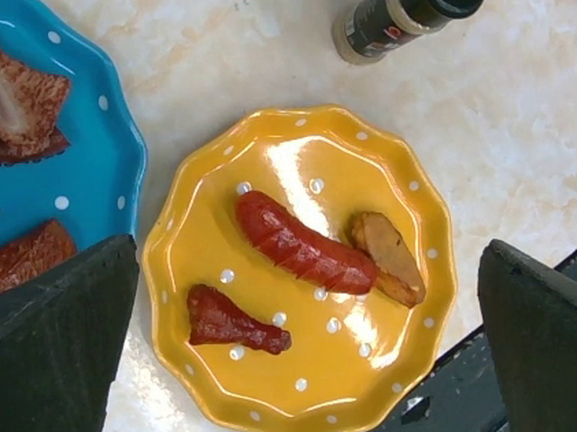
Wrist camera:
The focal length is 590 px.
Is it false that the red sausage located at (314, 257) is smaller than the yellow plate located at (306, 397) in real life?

no

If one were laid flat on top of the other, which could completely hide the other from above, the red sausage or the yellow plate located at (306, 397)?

the yellow plate

